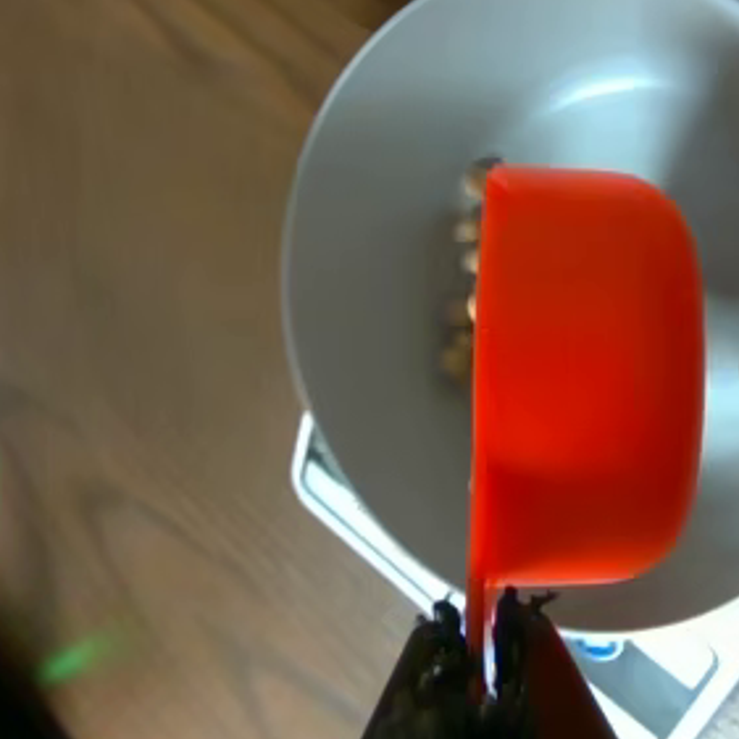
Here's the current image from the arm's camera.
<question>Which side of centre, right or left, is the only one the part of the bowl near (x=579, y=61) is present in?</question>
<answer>right</answer>
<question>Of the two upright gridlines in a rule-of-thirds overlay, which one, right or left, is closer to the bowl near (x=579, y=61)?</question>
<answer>right</answer>
